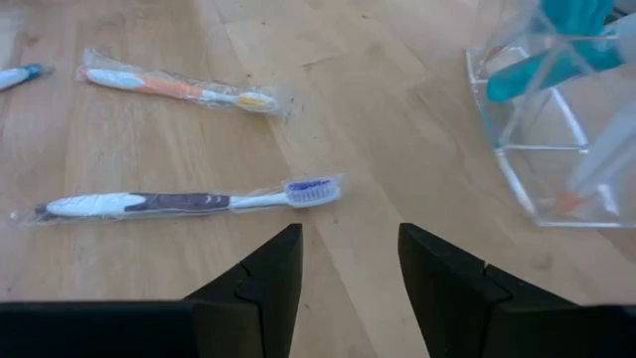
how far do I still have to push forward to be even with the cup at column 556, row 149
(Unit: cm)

10.7

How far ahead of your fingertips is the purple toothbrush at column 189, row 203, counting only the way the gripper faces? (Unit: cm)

7.4

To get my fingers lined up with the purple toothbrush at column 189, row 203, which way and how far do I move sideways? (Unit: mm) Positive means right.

-87

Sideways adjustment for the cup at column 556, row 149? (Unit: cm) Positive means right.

14.5

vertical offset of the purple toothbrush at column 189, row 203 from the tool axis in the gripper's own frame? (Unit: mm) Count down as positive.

22

